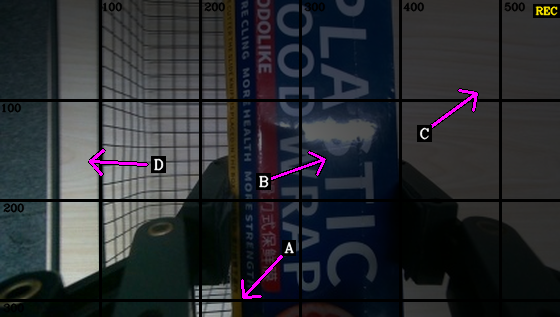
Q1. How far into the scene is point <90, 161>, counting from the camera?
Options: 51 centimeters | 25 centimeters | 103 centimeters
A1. 25 centimeters

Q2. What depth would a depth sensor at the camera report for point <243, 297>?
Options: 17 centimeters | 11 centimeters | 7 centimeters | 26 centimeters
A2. 7 centimeters

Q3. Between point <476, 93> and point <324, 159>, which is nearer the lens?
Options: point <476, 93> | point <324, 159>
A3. point <324, 159>

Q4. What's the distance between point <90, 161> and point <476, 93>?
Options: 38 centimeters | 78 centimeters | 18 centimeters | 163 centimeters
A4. 38 centimeters

